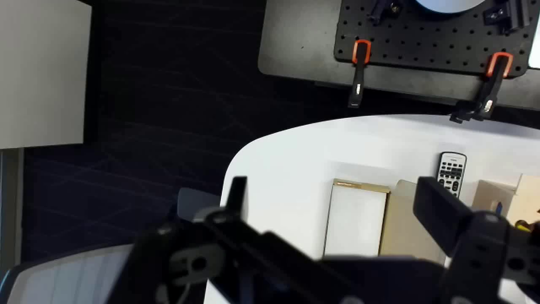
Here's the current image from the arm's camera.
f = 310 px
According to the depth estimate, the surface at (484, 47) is 49.9 cm from the camera.
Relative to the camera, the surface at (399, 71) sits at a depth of 54.5 cm.
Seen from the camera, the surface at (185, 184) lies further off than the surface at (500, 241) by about 158.9 cm.
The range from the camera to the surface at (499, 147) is 64.0 cm.
